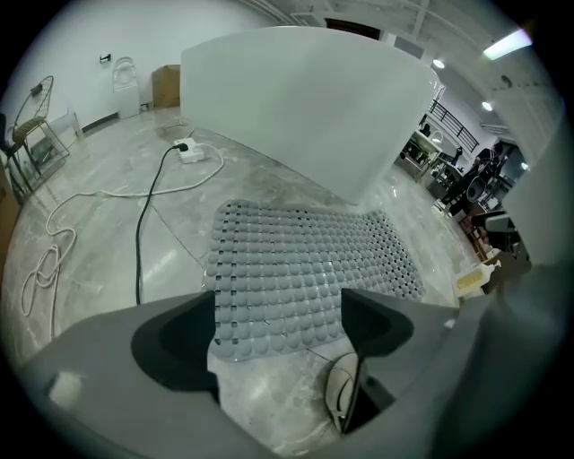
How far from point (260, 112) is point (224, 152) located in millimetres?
243

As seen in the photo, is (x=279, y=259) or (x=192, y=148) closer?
(x=279, y=259)

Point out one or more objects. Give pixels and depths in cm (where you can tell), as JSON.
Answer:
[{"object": "bath mat", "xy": [296, 264], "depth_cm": 30.0}, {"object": "large white tub", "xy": [305, 99]}]

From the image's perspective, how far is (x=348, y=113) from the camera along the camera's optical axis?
33.8 cm

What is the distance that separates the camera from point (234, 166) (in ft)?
1.62

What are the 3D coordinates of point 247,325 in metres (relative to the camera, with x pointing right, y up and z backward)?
(-0.060, -0.169, -0.199)

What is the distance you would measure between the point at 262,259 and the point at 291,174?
407 mm

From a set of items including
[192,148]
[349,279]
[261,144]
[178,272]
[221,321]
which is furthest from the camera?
[261,144]

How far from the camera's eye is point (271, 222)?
0.36m

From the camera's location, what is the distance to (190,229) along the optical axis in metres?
0.28

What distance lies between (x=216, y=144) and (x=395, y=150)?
776 millimetres

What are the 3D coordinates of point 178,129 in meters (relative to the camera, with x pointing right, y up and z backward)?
(-0.715, 0.669, -0.658)

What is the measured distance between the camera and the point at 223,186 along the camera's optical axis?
1.329 feet

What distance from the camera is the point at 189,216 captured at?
0.30 m

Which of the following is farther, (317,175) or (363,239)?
(317,175)

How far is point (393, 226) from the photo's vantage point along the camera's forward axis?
45.5 cm

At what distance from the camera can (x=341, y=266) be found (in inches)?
12.85

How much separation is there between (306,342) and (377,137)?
0.58 m
